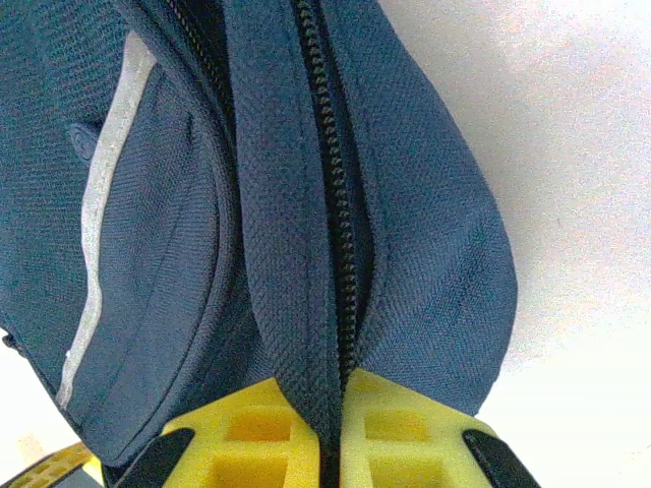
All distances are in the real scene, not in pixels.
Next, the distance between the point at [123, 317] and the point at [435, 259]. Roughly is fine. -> 5 in
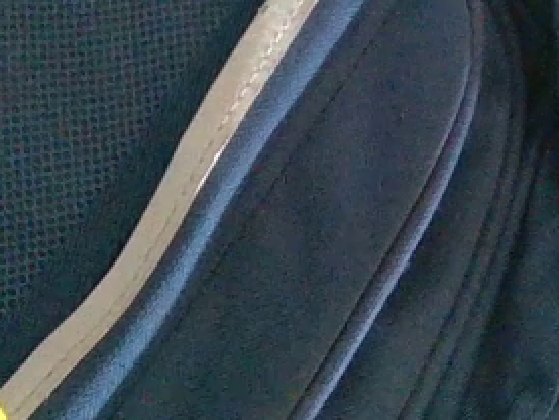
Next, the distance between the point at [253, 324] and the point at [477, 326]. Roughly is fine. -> 2 in
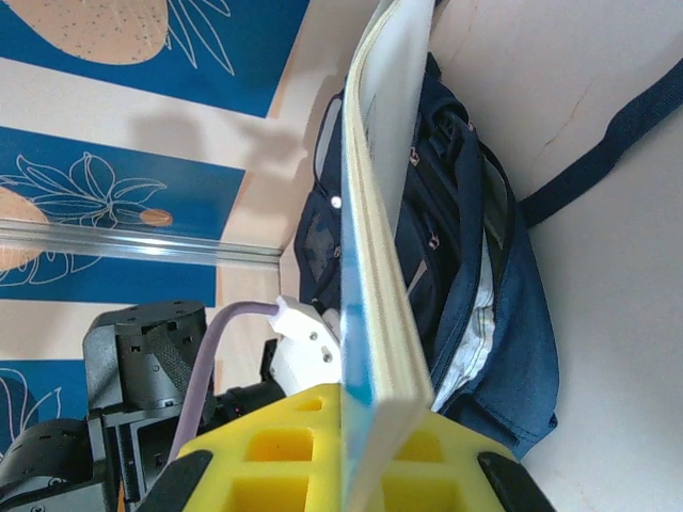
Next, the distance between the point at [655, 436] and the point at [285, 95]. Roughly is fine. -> 21 in
